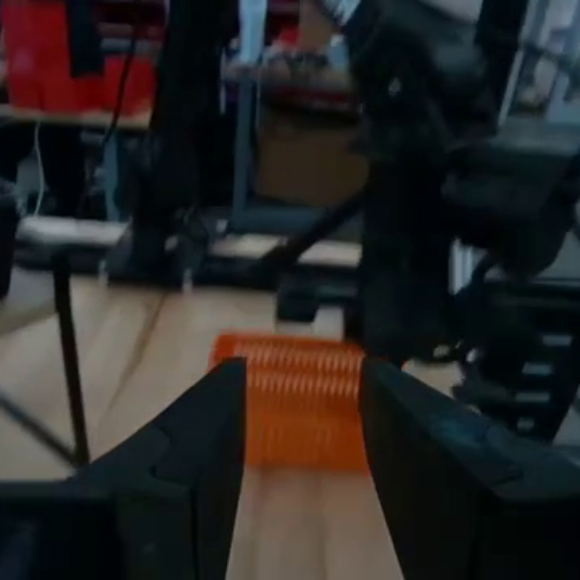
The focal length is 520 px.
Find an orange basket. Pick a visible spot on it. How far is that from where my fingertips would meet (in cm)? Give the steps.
Where the fingertips would meet: at (311, 385), depth: about 11.0 cm
Orange basket: at (292, 395), depth: about 38.3 cm
Ahead = object depth - fingertip depth = 38.3 - 11.0 = 27.3 cm
Right of the fingertips: about 1.2 cm
Down from the fingertips: about 5.5 cm
Total distance = sqrt(ahead^2 + right^2 + down^2) = sqrt(27.3^2 + 1.2^2 + 5.5^2) = 27.9 cm
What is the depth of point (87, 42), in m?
2.130
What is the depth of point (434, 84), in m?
0.304
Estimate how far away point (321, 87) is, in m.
2.138
